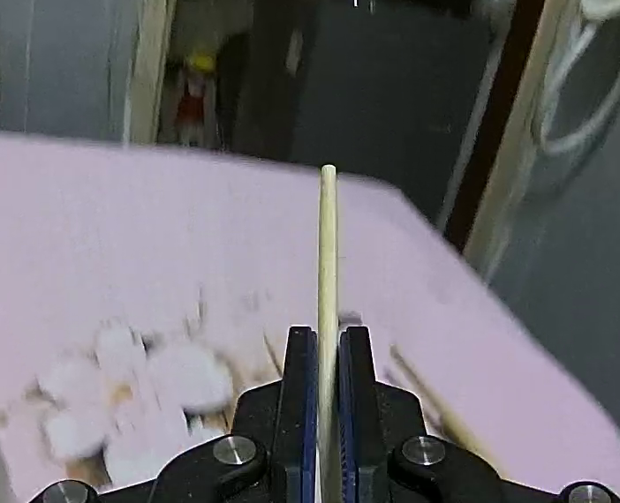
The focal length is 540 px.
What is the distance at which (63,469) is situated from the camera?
20.7 centimetres

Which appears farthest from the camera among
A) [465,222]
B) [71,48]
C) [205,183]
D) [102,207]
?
[465,222]

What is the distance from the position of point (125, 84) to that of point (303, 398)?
75.6 cm

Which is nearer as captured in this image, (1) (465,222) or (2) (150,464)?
(2) (150,464)

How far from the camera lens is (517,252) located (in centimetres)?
111.3

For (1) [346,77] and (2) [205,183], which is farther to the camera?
(1) [346,77]

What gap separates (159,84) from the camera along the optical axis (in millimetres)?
774

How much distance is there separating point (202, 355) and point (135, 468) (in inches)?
3.38

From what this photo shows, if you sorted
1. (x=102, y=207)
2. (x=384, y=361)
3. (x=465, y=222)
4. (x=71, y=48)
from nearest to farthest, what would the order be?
(x=384, y=361) < (x=102, y=207) < (x=71, y=48) < (x=465, y=222)

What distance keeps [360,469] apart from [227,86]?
1.768 meters

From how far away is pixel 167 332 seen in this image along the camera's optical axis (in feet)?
0.985

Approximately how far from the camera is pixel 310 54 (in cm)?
114.8

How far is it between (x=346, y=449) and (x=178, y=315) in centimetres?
24.8

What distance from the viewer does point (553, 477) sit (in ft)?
0.836

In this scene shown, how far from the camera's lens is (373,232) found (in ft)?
1.512

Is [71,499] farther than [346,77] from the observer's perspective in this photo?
No

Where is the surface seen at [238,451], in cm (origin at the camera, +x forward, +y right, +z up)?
(7.8, -1.1, -3.1)

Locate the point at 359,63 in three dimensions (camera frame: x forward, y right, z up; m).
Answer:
(1.178, 0.113, 0.428)

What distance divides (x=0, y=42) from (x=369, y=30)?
791 millimetres

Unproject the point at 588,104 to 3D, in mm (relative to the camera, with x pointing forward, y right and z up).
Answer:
(919, 538, 275)

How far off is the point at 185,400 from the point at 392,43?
43.28 inches

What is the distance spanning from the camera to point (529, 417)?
0.294 metres

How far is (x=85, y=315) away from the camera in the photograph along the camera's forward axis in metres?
0.293
